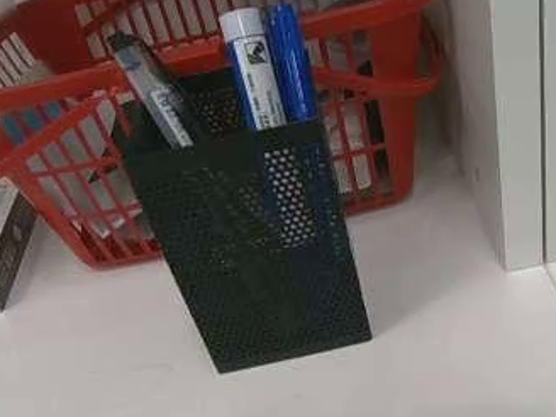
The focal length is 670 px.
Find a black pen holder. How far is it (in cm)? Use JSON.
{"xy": [241, 205], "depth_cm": 24.8}
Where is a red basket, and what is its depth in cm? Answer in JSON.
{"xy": [38, 90], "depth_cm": 28.7}
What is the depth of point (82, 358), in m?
0.324
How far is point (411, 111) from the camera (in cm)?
33.6
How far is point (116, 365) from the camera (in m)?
0.316
